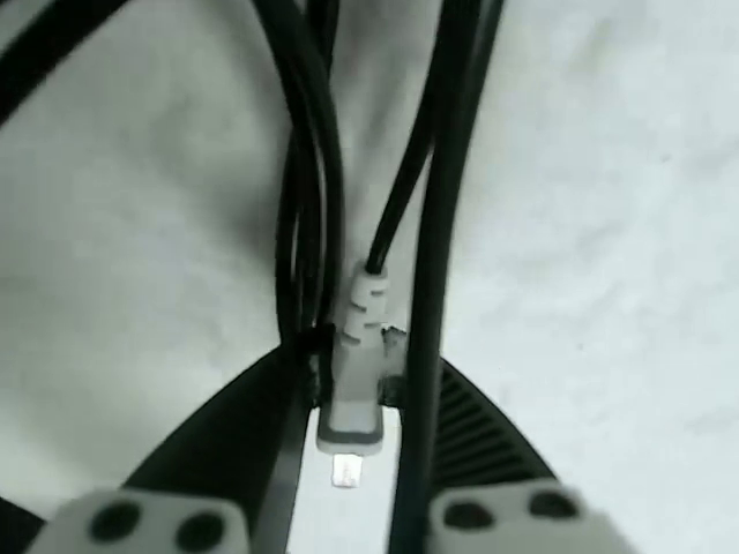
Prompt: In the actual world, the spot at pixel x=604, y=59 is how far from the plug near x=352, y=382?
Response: about 0.079 m

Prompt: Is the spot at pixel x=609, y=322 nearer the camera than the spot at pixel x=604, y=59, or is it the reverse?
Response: the spot at pixel x=604, y=59

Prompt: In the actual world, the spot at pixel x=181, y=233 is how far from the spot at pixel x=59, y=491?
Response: about 0.133 m

